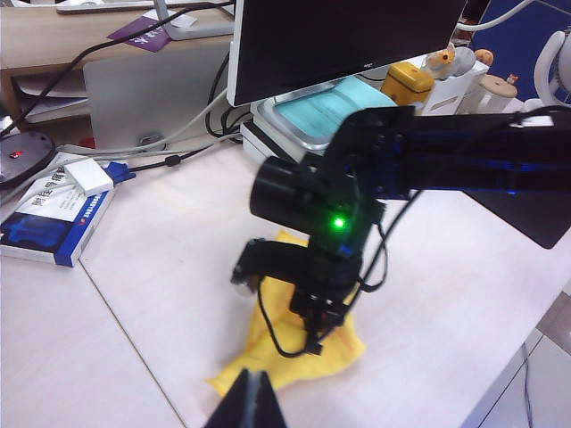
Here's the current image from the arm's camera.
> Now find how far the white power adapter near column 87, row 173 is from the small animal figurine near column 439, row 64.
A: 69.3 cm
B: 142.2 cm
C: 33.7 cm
A: 69.3 cm
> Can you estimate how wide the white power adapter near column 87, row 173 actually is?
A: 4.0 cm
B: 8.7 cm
A: 4.0 cm
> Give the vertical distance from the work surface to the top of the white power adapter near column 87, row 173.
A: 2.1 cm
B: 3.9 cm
B: 3.9 cm
